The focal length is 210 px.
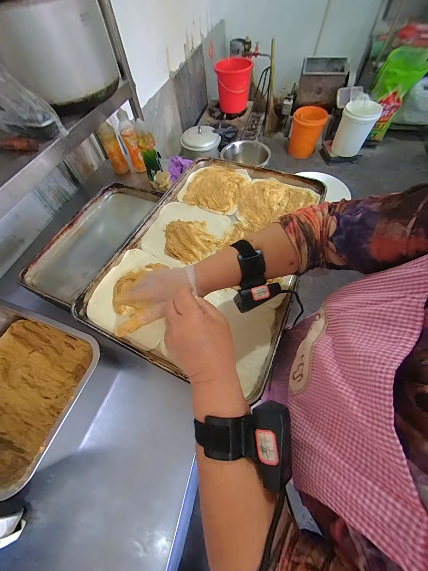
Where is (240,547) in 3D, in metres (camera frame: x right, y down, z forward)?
(0.024, 0.234, 0.186)

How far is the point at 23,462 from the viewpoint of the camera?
39.3cm

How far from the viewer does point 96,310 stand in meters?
0.43

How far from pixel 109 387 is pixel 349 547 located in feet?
1.68

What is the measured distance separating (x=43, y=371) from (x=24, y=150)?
1.792 ft

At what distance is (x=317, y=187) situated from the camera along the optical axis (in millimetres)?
584

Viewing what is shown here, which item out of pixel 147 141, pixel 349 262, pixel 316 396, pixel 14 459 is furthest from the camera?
pixel 147 141

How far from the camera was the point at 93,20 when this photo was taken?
0.51 meters

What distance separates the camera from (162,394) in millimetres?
508

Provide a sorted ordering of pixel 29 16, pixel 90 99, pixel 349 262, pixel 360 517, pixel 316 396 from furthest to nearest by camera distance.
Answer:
1. pixel 90 99
2. pixel 29 16
3. pixel 349 262
4. pixel 316 396
5. pixel 360 517

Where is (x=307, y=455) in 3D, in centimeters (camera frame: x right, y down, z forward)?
(9.9, 17.9, 21.9)

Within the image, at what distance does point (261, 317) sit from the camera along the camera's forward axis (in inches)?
16.20

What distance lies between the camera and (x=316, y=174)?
3.336 feet

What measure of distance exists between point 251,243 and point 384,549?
295 mm

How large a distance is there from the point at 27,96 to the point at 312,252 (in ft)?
2.42

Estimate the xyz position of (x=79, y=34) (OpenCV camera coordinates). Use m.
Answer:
(-0.327, -0.611, 0.498)

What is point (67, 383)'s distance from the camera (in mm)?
482

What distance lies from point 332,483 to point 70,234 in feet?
2.38

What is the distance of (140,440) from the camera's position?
0.45 meters

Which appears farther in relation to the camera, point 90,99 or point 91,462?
point 90,99

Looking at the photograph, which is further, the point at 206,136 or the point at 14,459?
the point at 206,136

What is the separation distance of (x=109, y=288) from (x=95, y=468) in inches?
15.31

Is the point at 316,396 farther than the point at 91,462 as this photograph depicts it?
No
